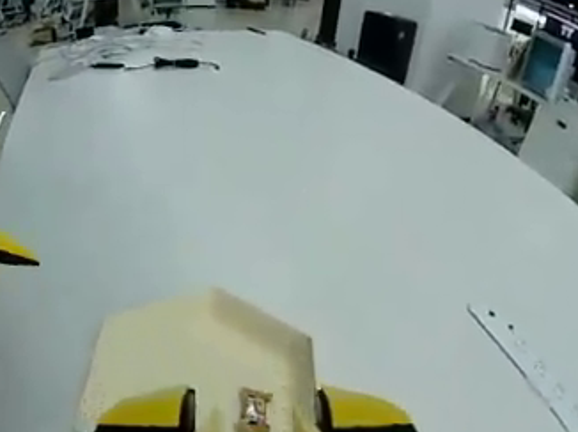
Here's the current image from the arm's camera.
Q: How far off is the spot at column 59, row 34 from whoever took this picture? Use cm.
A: About 410.1cm
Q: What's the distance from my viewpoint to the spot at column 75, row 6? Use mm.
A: About 4099mm
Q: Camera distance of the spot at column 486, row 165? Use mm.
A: About 805mm
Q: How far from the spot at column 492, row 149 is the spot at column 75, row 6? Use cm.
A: About 558.6cm
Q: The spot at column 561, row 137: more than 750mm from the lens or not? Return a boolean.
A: True
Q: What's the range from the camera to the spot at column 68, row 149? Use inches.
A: About 23.8in
